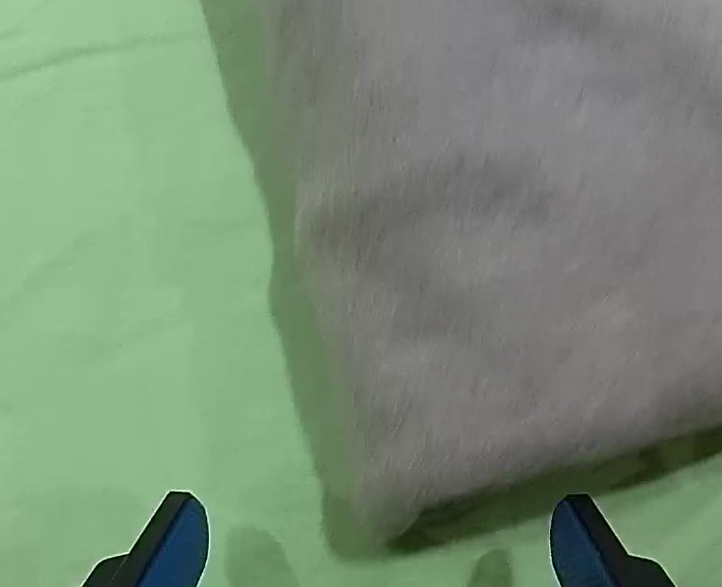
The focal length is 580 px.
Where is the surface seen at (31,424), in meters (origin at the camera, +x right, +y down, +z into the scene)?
(-0.090, 0.034, 0.137)

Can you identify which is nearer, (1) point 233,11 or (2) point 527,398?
(2) point 527,398

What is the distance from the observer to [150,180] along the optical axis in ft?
0.55

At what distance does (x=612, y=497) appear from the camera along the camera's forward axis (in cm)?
13.9

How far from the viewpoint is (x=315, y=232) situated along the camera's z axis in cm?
13.7

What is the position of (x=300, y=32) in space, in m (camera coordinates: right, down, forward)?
(-0.016, -0.071, 0.146)

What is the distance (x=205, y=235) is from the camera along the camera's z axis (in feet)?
0.53

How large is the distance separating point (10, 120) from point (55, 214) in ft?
0.16

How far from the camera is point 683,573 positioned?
130 millimetres

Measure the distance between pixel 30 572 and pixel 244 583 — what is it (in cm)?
5.9

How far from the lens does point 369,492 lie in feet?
0.40

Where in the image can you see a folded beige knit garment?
(533, 129)

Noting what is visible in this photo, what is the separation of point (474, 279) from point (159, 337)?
3.30 inches

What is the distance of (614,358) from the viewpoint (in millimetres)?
121

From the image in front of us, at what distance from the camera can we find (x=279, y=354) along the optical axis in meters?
0.15

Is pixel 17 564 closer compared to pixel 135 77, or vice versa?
pixel 17 564

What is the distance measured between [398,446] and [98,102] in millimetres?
150

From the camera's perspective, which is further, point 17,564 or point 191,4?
point 191,4
